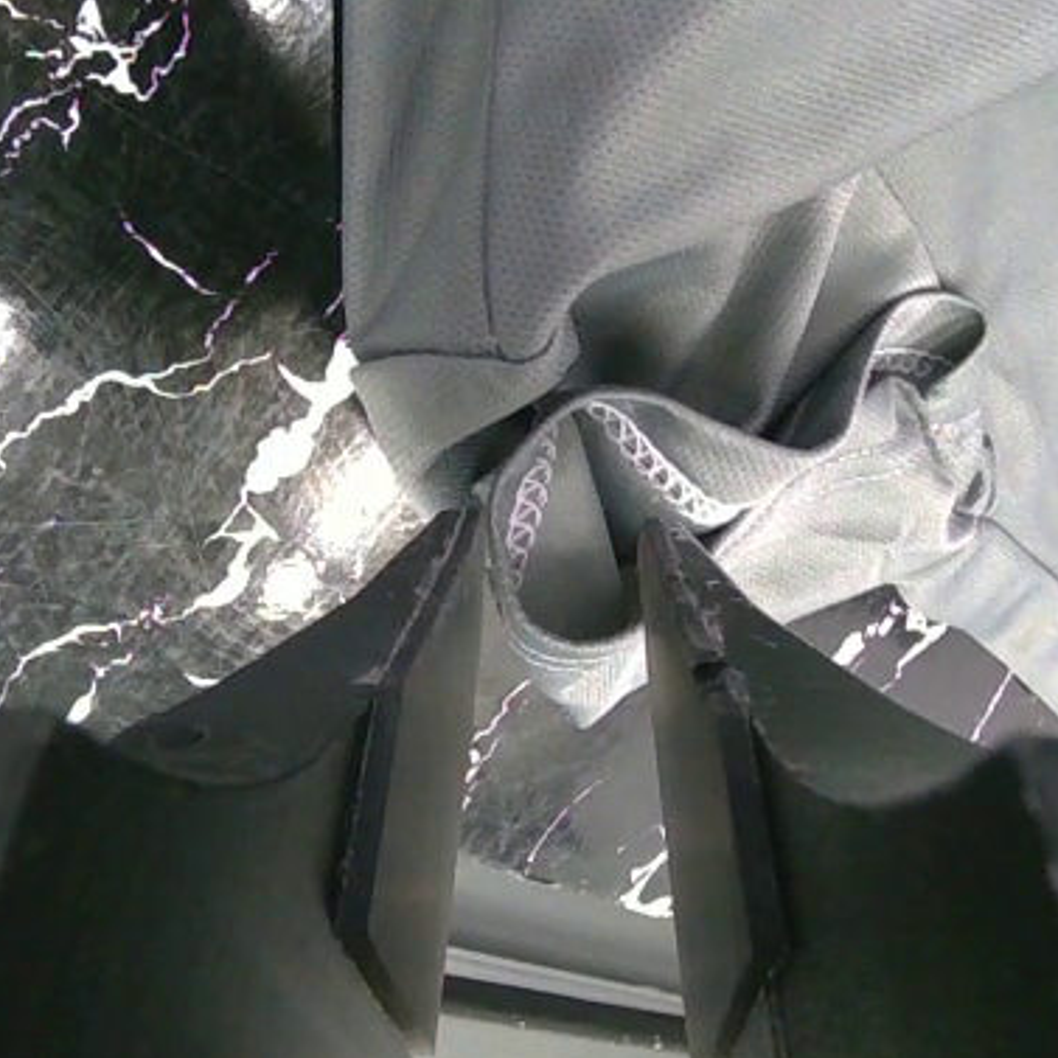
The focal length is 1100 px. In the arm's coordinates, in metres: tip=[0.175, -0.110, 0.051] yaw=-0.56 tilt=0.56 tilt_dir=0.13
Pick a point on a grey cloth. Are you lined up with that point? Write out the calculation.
Grey cloth: at (896, 259)
Spot straight below the gripper: (530, 514)
Gap right in the image ≈ 0.085 m
Gap up in the image ≈ 0.015 m
Image right, in the arm's axes = (cos(yaw), sin(yaw)) = (cos(-0.56), sin(-0.56)) = (0.847, -0.531)
Image up, in the arm's axes = (-sin(yaw), cos(yaw)) = (0.531, 0.847)
Move = gap right × image right + gap up × image up = 0.085 × (0.847, -0.531) + 0.015 × (0.531, 0.847) = (0.080, -0.032) m
Target = tip + move = (0.175, -0.110) + (0.080, -0.032) = (0.255, -0.142) m
Distance to move = √(0.080² + (-0.032)²) = 0.086 m
Lined up (within 0.02 m)? 0.086 ≥ 0.02, so no
